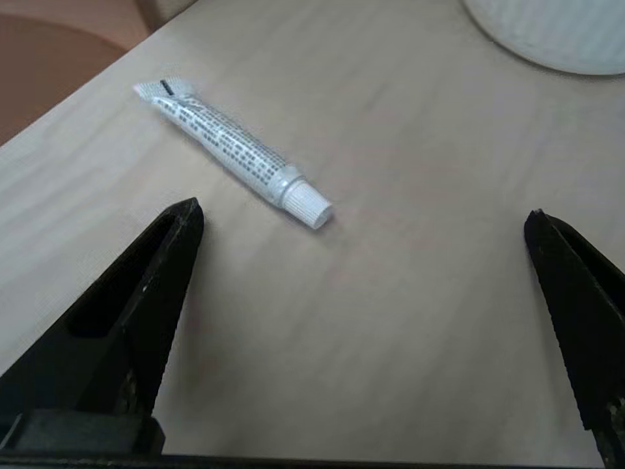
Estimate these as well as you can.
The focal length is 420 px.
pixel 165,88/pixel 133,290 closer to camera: pixel 133,290
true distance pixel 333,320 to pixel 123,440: 0.08 m
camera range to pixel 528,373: 0.12 m
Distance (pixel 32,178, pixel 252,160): 0.08 m
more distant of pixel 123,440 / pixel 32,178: pixel 32,178
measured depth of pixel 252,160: 0.14 m
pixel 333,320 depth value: 0.13 m
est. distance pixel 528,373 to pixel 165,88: 0.16 m
